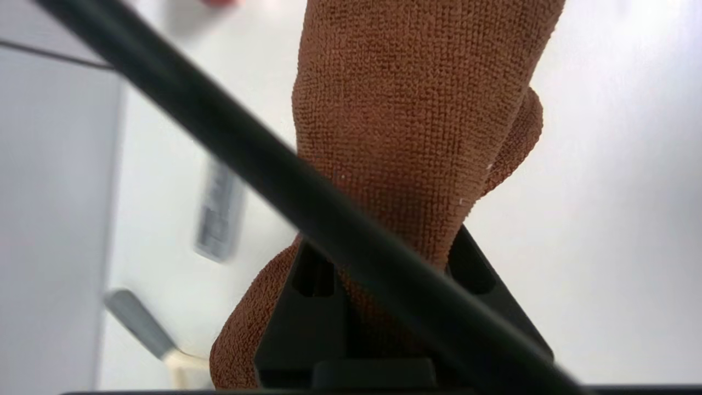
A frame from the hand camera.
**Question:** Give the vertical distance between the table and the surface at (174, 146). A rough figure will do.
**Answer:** about 0 cm

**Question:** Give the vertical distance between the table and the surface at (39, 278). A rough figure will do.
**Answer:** about 6 cm

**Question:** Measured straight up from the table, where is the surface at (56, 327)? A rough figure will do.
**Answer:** about 5 cm

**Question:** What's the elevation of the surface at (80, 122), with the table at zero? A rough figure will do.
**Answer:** about 4 cm

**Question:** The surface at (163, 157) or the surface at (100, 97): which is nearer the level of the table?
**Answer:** the surface at (163, 157)

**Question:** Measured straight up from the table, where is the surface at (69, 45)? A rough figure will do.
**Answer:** about 5 cm

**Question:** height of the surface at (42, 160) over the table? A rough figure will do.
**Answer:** about 7 cm

